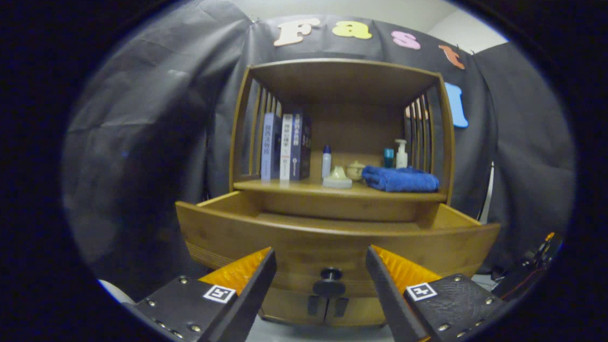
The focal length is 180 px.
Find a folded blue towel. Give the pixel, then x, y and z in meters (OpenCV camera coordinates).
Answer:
[399,178], at (0.218, 0.017, 0.360)

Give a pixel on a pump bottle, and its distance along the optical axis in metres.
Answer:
(402, 154), 0.573 metres

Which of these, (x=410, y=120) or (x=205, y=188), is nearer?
(x=410, y=120)

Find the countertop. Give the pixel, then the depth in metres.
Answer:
(275, 186), 0.407 metres

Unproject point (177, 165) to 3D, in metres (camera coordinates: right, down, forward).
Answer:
(-0.499, -0.035, 0.558)

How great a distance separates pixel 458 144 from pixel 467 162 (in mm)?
123

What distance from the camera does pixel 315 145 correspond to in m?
0.725

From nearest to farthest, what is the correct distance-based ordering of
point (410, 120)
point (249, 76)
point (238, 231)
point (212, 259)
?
1. point (238, 231)
2. point (212, 259)
3. point (249, 76)
4. point (410, 120)

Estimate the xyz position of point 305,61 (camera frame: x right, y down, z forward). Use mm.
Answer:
(-6, -341, 386)

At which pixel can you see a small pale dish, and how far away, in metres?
(337, 178), 0.431 metres

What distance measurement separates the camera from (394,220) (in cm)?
44.5

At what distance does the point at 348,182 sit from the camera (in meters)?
0.425

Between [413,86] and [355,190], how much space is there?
1.427 ft

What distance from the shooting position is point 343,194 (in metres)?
0.361

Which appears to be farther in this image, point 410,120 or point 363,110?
point 363,110

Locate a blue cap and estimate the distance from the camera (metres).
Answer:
(327, 149), 0.627 metres

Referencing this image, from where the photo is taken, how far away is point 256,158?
55.7cm

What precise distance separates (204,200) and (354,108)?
805 mm

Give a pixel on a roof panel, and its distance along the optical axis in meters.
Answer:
(345, 73), 0.431 meters

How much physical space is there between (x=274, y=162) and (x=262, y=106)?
225mm

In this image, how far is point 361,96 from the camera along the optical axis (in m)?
0.597

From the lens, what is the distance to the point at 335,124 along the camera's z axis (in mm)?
709

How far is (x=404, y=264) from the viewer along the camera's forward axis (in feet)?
0.298
